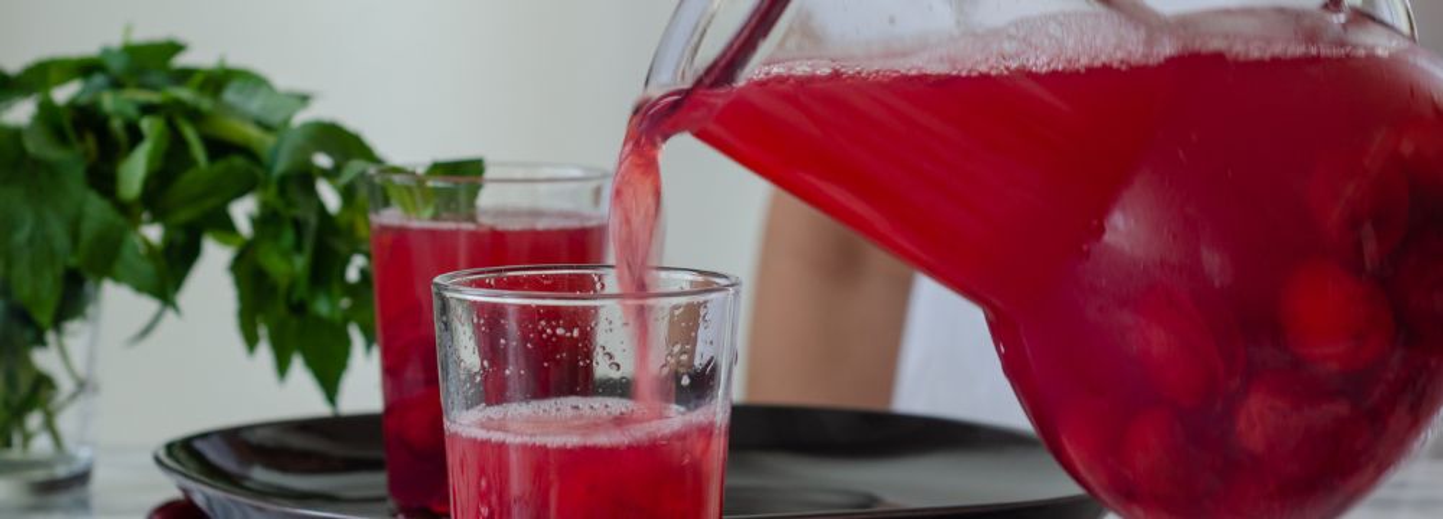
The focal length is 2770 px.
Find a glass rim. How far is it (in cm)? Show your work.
Pixel: (536, 296)
Endpoints: (432, 284), (740, 284)
Size in pixels = 740 − 432 = 308 px
Real size ≈ 8.0 cm
Distance from the camera = focal length × real size ÷ size in pixels = 2770 × 8.0 ÷ 308 = 71.9 cm
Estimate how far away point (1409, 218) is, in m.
0.69
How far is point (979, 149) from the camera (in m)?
0.71
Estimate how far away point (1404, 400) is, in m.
0.70
